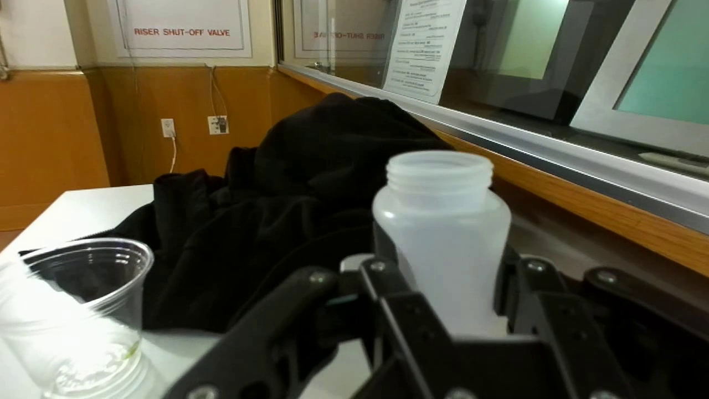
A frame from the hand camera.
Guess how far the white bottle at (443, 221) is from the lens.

14.1cm

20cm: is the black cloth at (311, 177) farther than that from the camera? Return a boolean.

true

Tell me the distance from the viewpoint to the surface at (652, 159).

38.7cm

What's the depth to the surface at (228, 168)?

43.0cm

